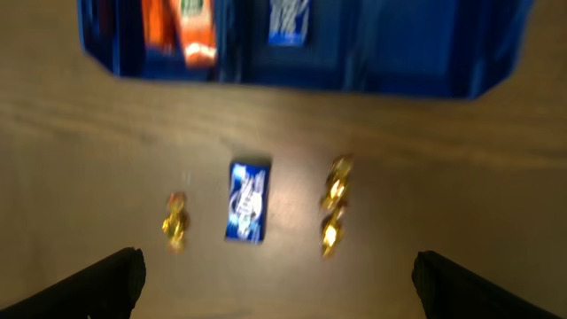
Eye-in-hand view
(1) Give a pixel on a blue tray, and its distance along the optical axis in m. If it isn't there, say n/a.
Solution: [400, 84], 0.260 m
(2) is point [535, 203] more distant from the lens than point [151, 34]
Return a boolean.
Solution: True
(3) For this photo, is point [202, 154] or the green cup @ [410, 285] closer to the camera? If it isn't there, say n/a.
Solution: n/a
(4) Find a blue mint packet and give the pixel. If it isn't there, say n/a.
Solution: [288, 21]
